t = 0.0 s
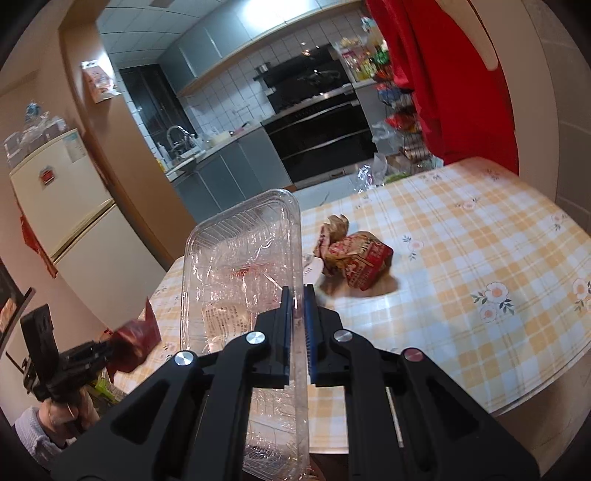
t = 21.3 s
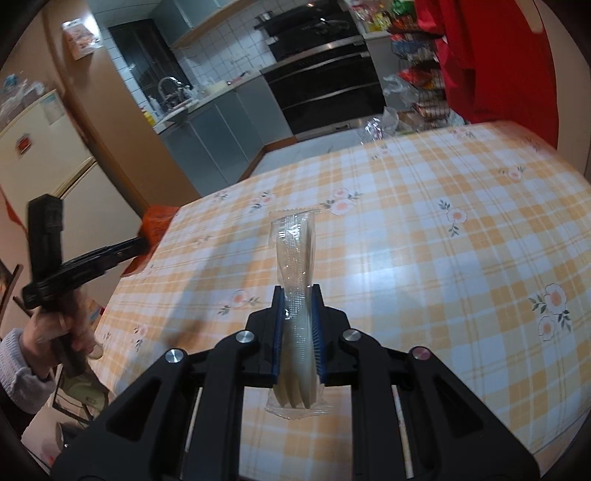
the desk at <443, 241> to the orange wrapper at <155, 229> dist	13 inches
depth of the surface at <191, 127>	51 inches
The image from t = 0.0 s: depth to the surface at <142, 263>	39 inches
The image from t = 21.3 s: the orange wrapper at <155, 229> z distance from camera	9 inches
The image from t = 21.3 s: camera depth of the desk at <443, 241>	9 inches
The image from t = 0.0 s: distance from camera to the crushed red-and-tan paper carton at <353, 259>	14 inches
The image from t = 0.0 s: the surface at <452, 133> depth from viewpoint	19 inches
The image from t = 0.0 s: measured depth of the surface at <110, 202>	34 inches
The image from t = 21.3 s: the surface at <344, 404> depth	6 inches
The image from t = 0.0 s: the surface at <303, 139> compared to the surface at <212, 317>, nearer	the surface at <212, 317>
